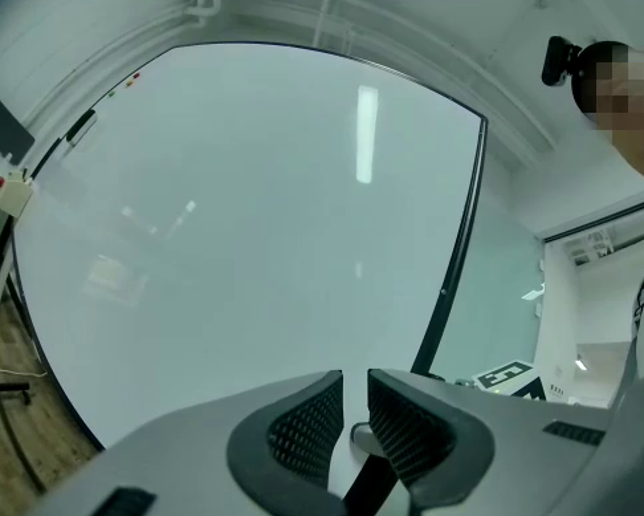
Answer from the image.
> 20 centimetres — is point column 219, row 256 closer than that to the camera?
no
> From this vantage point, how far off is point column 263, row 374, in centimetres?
Close to 27.2 centimetres.
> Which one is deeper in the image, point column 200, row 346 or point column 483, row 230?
The more distant is point column 483, row 230.
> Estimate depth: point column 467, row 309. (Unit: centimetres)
86.6 centimetres from the camera.
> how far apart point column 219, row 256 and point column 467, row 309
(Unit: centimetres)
Estimated: 111.4 centimetres.
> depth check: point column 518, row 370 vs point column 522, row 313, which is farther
Point column 522, row 313 is the more distant one.
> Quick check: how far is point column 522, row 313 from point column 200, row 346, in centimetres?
Roughly 150.1 centimetres.
